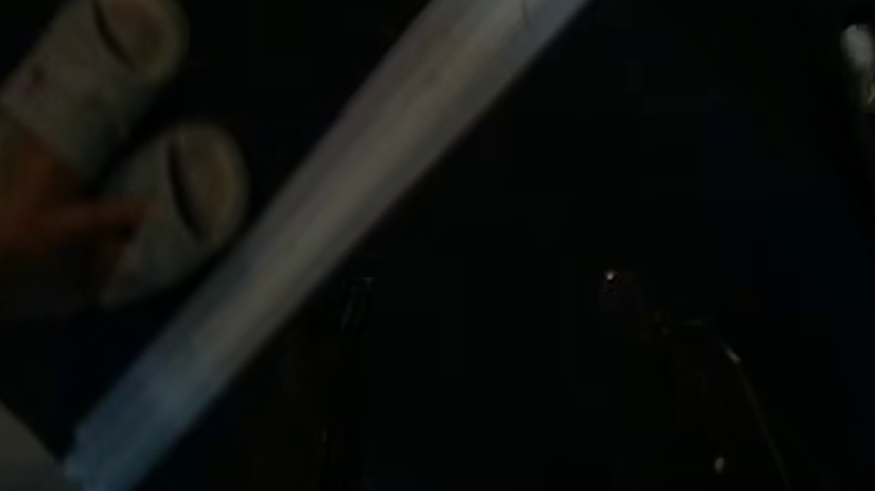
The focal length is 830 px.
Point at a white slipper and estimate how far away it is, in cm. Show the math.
Position in the image: (113, 46)
Endpoints: (22, 60), (122, 137)
Span in the image = sqrt((122 - 22)^2 + (137 - 60)^2) = 126 px
Actual span: about 7.2 cm
Depth = focal length * actual span / span in the image = 830 * 7.2 / 126 = 47.4 cm
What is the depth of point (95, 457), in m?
0.588
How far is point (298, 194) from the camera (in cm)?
51.5
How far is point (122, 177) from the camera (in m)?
0.493
